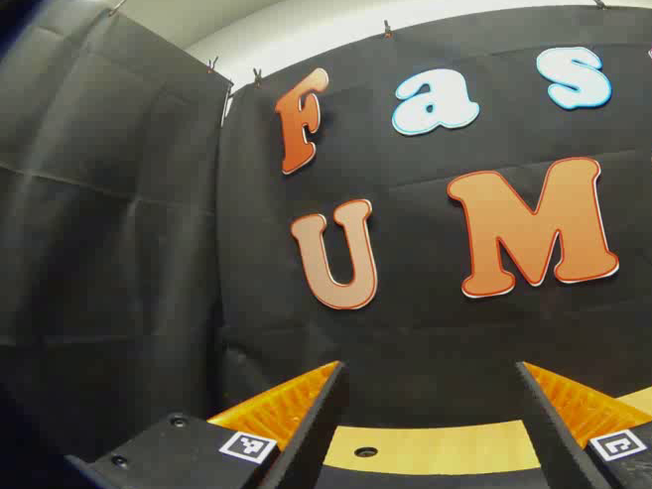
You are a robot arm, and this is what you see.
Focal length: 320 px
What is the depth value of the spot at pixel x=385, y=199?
~83.2cm.
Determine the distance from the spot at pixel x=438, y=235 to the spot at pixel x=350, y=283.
~28.3cm.
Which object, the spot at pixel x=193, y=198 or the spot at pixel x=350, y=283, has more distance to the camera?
The spot at pixel x=193, y=198.
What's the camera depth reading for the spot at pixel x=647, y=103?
~40.8cm.
